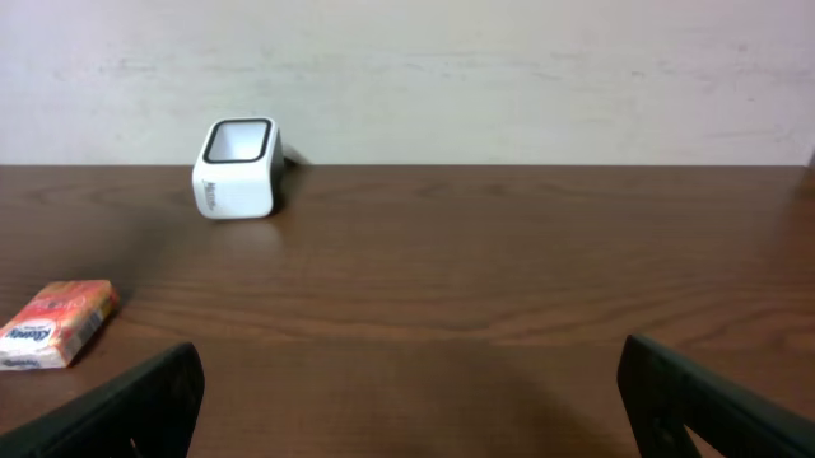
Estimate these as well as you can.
**Question:** what sideways move puts the gripper in line with the orange-and-white packet located at 43,336, in cm?
**Answer:** 25.7cm left

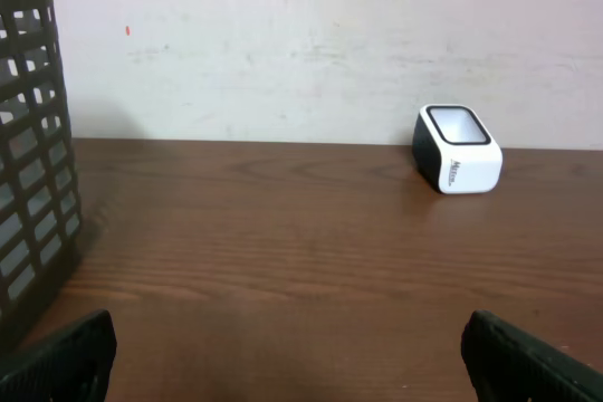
**Question:** what sideways move puts the gripper in line with the basket located at 7,211, in cm?
**Answer:** 16.7cm left

